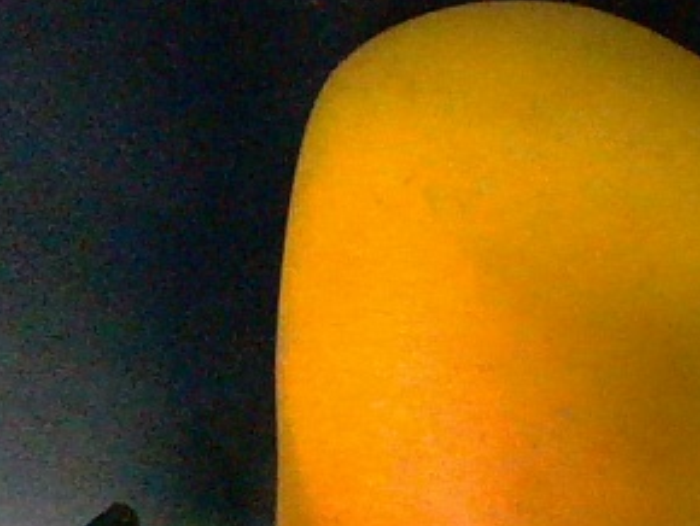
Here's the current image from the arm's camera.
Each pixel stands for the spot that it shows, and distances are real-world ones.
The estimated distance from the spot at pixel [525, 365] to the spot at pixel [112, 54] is 68 millimetres.
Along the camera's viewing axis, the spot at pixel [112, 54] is 114 millimetres out.
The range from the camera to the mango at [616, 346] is 67 millimetres.
